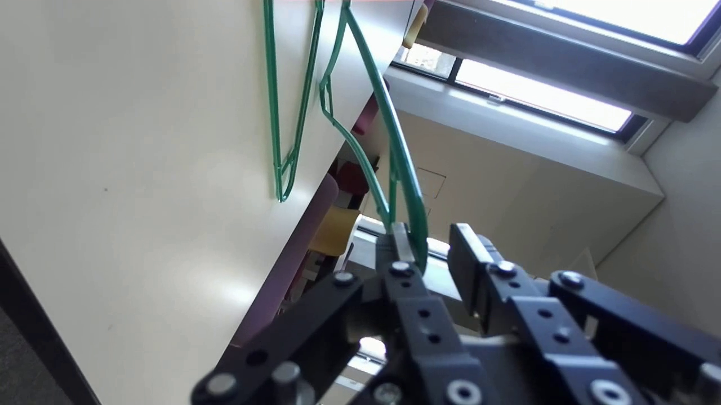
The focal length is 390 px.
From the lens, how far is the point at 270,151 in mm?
405

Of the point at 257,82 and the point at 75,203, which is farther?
the point at 257,82

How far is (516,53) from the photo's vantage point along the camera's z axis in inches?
116.32

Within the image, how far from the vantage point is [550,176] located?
291.6 centimetres

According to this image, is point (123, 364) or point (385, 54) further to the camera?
point (385, 54)

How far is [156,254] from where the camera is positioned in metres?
0.252

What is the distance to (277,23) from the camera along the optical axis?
0.307 m

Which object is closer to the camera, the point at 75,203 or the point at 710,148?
the point at 75,203

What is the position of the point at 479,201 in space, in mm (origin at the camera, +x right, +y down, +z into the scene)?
(1028, -8, 3188)

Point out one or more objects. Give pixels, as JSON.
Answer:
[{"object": "green plastic hanger", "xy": [401, 146]}]

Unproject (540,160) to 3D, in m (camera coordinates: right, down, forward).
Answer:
(1.379, -0.313, 2.862)

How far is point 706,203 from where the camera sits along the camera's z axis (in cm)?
250.6

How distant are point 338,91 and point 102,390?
521mm

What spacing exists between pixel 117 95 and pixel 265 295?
509mm

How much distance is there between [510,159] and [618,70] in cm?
101.7

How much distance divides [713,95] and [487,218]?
1790mm

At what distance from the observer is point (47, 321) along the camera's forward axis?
179 mm

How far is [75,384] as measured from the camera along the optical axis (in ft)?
0.718
